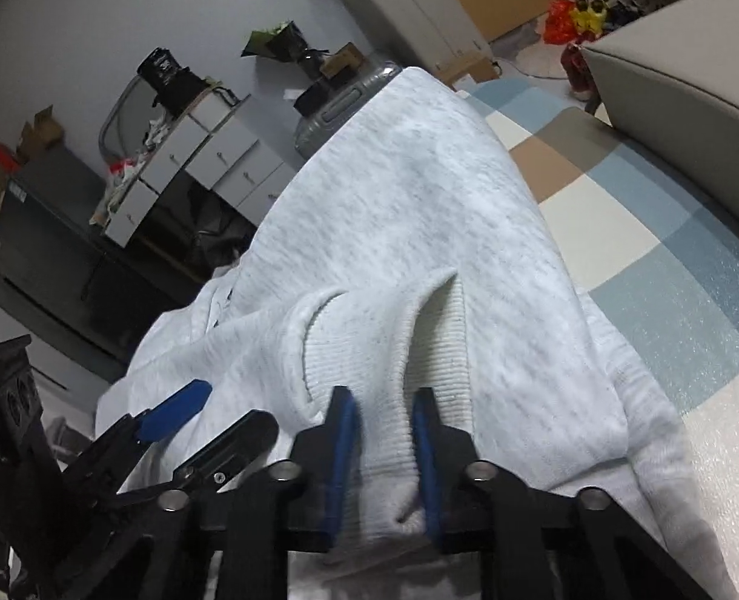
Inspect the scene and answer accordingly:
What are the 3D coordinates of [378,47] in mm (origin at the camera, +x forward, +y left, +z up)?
(1519, -32, 1227)

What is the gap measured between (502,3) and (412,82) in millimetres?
1931

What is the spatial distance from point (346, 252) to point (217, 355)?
0.101 m

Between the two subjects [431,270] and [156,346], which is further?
[156,346]

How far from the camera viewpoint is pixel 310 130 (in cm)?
119.9

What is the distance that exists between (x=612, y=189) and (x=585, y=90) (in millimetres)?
976

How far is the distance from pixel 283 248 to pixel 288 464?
0.450 ft

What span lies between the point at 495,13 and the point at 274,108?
1.264m

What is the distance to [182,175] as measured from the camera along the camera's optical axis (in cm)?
182.0

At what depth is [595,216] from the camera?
144 millimetres

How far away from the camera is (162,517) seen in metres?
0.063

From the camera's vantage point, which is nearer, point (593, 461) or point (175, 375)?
point (593, 461)

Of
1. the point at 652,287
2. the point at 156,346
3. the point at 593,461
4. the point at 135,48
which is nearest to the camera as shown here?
the point at 593,461

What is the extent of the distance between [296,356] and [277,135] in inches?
66.40

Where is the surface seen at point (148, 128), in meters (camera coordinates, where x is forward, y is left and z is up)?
(1.611, 1.203, 0.926)

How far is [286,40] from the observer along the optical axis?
1.323 meters

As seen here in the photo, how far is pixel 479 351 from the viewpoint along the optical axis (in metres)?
0.119

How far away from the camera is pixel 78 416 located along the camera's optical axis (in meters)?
2.384

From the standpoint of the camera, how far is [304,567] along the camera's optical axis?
0.122m

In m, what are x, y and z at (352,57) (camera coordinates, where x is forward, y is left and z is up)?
(1.363, 0.083, 1.043)

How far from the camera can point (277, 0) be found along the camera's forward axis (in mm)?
1339

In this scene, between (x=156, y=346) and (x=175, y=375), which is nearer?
(x=175, y=375)

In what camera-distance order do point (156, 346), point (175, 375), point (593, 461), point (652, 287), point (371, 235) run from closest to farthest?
point (593, 461)
point (652, 287)
point (371, 235)
point (175, 375)
point (156, 346)
